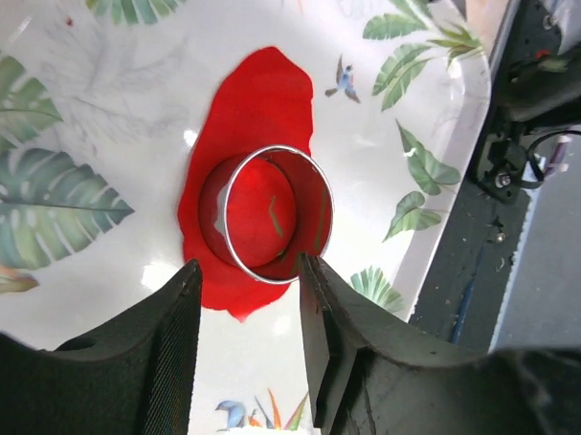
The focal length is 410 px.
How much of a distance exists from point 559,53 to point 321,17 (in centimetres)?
32.8

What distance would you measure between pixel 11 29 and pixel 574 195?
555 mm

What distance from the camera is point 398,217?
324 millimetres

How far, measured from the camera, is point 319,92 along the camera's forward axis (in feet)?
0.893

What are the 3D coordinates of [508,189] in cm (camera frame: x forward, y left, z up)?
(40.4, -20.4, 2.6)

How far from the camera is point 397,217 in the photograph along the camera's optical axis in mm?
323

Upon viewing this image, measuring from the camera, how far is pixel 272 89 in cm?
25.1

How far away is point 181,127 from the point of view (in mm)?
219

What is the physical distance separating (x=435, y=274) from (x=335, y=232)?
0.123 m

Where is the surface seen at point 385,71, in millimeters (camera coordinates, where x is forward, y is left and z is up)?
(307, -69, 107)

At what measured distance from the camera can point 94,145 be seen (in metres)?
0.195

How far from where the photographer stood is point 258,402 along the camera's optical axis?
0.259 metres

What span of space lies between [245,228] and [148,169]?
0.065 m

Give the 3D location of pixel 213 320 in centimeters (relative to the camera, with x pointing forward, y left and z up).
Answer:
(23.7, 4.5, -6.0)

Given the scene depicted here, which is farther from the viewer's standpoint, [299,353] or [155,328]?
[299,353]

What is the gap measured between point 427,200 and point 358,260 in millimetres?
88

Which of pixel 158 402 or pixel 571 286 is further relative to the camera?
pixel 571 286

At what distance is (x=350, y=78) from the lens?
0.288 m

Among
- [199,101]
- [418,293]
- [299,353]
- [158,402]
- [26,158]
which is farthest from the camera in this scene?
[418,293]

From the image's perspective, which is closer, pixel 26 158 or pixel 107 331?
pixel 107 331

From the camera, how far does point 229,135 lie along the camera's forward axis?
0.235 m

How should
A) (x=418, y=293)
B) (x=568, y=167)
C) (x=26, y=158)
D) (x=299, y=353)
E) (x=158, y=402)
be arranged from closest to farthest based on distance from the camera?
(x=158, y=402)
(x=26, y=158)
(x=299, y=353)
(x=418, y=293)
(x=568, y=167)

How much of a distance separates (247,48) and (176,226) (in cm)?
11.2
